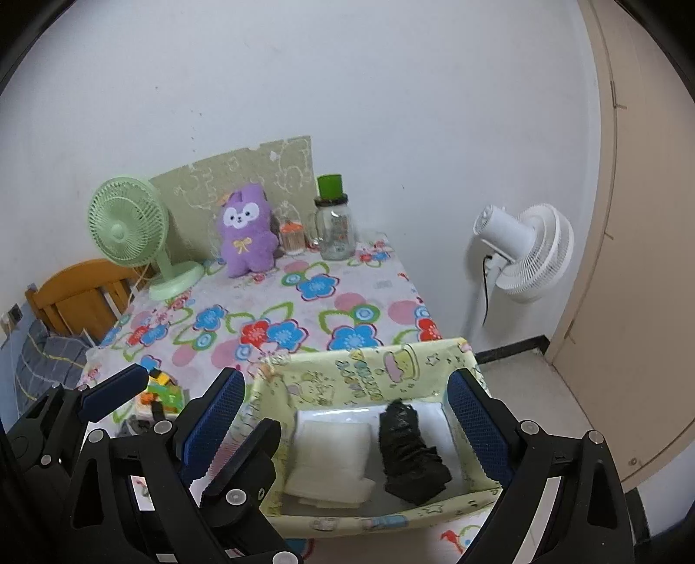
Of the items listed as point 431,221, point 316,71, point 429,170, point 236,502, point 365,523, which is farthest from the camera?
point 431,221

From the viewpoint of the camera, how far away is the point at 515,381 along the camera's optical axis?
1049mm

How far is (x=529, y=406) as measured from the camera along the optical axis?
920 mm

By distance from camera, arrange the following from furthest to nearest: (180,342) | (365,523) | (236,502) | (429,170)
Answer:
(429,170), (180,342), (365,523), (236,502)

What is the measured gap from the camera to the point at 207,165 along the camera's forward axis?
1.840ft

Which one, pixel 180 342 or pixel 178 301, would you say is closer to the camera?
pixel 180 342

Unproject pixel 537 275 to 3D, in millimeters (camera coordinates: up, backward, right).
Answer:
(51, -505, 448)

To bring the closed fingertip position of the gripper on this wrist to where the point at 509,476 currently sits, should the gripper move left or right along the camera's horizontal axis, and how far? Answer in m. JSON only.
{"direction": "right", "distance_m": 0.048}

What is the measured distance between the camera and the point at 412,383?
0.833 feet

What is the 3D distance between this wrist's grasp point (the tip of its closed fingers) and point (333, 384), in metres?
0.133

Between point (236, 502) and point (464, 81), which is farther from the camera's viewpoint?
point (464, 81)

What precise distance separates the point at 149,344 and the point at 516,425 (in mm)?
565

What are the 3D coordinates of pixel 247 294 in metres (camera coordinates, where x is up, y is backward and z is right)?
(0.006, -0.521, -0.199)

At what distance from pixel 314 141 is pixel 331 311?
42.4 cm

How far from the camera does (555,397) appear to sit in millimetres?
912

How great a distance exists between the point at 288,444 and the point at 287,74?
0.716 m

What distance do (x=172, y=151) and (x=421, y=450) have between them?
79.9cm

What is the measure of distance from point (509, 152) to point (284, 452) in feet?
2.894

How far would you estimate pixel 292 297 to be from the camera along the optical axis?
49.7cm

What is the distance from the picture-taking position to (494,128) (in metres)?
0.559

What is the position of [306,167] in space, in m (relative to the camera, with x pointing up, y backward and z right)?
(0.323, -0.603, -0.095)

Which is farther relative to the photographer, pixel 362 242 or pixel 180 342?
pixel 362 242

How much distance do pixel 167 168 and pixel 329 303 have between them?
575 mm

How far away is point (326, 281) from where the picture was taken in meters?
0.527

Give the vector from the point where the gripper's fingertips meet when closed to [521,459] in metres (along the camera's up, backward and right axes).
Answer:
(-0.014, 0.071, 0.053)

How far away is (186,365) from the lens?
36.8 centimetres

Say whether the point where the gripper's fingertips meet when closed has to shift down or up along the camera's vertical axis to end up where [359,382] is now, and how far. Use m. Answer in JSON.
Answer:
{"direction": "down", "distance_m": 0.046}
